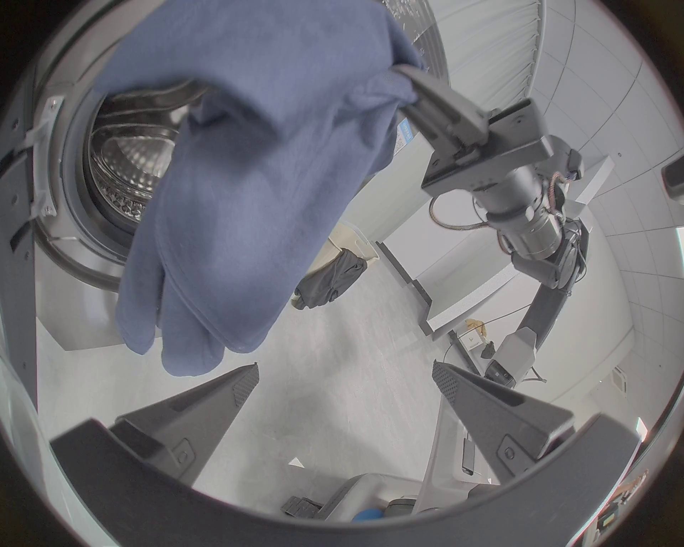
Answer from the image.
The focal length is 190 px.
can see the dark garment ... Yes.
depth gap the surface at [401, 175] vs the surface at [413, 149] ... 22.5 centimetres.
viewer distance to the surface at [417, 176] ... 147.5 centimetres.
